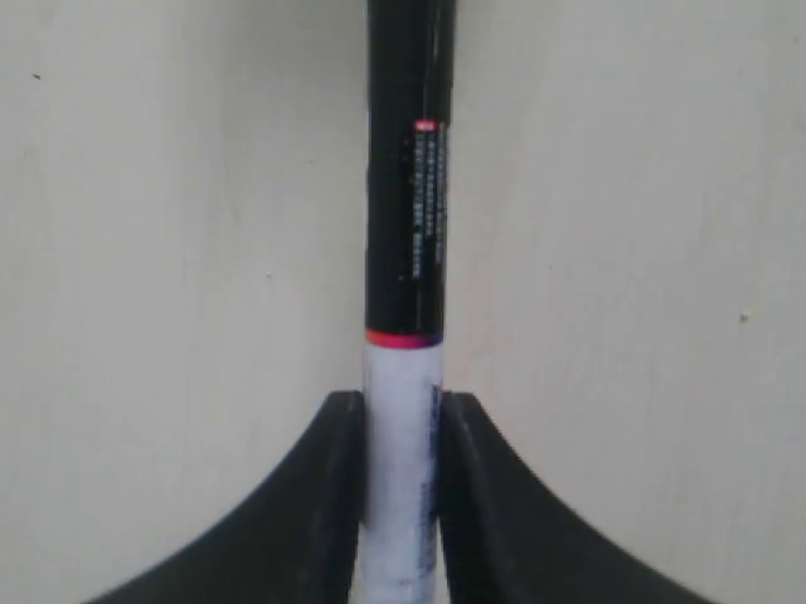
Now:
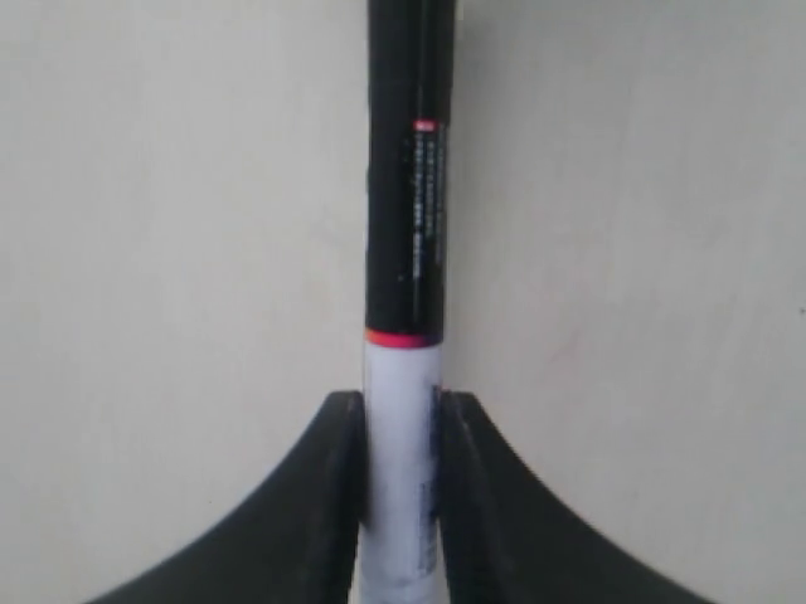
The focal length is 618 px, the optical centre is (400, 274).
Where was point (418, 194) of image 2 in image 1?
moved
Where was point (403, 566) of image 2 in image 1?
moved
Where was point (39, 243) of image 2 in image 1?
out of view
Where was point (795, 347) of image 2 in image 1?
out of view
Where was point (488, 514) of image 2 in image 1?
on the gripper
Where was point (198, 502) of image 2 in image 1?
out of view
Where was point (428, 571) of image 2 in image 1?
moved
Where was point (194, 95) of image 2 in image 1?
out of view
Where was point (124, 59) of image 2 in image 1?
out of view
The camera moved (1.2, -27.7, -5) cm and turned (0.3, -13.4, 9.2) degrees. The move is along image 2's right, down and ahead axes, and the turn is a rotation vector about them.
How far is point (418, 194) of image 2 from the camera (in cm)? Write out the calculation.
In image 1: it moved, so can't triangulate
Estimated depth ≈ 9.7 cm
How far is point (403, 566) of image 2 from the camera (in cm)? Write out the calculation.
In image 1: it moved, so can't triangulate
Estimated depth ≈ 10.5 cm
